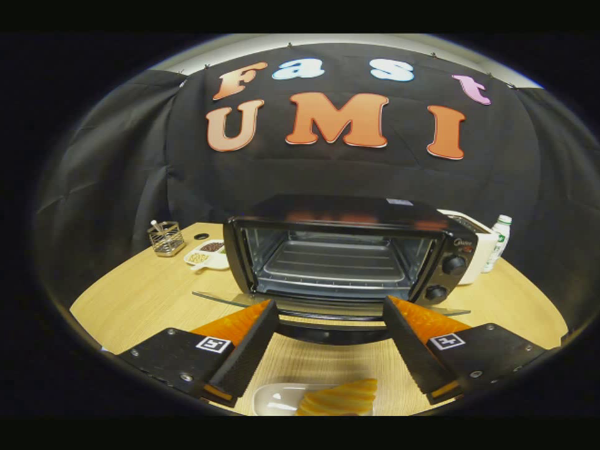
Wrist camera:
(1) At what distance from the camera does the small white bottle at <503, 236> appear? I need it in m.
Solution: The small white bottle at <503, 236> sits about 0.322 meters away.
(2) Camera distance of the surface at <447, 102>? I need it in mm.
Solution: Approximately 494 millimeters.
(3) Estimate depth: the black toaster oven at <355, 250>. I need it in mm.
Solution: Around 446 millimeters.
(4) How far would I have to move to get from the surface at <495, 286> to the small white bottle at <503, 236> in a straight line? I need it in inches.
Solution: I get 6.1 inches.
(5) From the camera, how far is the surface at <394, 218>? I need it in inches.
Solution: 11.7 inches from the camera.
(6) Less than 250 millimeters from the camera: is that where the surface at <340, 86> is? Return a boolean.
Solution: false
